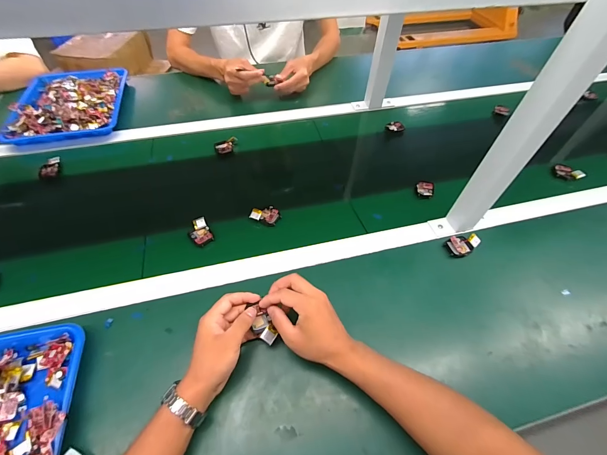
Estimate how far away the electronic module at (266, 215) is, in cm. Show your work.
Edge pixels: (252, 209), (279, 219)
Actual size ≈ 5.8 cm
Apparent size = sqrt((279 - 252)^2 + (219 - 209)^2) = 29 px
Focal length ≈ 300 px
Depth = focal length * actual size / apparent size = 300 * 5.8 / 29 = 60.0 cm
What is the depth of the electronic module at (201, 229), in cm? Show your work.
Edge pixels: (193, 219), (206, 244)
Actual size ≈ 5.2 cm
Apparent size = sqrt((206 - 193)^2 + (244 - 219)^2) = 28 px
Depth = focal length * actual size / apparent size = 300 * 5.2 / 28 = 55.7 cm
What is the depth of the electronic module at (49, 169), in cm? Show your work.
Edge pixels: (38, 169), (61, 169)
Actual size ≈ 4.9 cm
Apparent size = 61 - 38 = 23 px
Depth = focal length * actual size / apparent size = 300 * 4.9 / 23 = 63.9 cm
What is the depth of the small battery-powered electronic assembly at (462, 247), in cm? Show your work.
Edge pixels: (443, 244), (480, 244)
Actual size ≈ 6.8 cm
Apparent size = 480 - 443 = 37 px
Depth = focal length * actual size / apparent size = 300 * 6.8 / 37 = 55.1 cm
